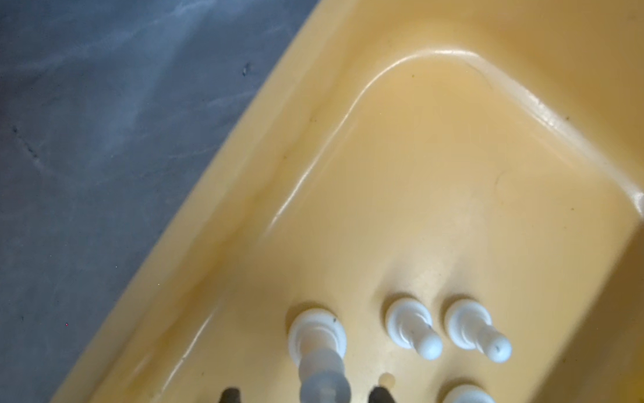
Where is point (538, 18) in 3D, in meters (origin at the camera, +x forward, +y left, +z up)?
(0.115, -0.063, 0.050)

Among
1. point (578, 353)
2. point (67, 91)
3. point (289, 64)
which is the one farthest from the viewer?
point (578, 353)

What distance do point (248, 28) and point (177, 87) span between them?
0.03 m

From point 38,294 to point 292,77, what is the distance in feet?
0.40

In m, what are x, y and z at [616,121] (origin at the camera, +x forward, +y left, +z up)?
(0.133, -0.097, 0.025)

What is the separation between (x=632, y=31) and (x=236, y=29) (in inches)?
4.53

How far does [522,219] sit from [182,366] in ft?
0.43

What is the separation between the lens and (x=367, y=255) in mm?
139

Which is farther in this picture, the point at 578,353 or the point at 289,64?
the point at 578,353

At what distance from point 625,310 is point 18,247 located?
0.707 ft

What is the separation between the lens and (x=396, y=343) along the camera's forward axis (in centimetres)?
13.7

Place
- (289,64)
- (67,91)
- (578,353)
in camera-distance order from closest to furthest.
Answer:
1. (289,64)
2. (67,91)
3. (578,353)

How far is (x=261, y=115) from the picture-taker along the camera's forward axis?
0.231 feet

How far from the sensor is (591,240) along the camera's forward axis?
0.488 feet

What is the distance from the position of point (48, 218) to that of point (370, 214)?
0.361 ft

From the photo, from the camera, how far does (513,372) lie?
0.486 ft

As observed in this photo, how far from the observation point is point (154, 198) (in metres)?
0.13

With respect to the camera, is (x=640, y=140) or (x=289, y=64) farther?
(x=640, y=140)

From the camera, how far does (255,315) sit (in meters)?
0.14

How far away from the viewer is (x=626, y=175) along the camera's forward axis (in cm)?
14.6

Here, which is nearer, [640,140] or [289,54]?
[289,54]

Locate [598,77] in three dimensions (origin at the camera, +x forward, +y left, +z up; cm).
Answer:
(12.3, -8.5, 3.6)

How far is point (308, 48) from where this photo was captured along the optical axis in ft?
0.23
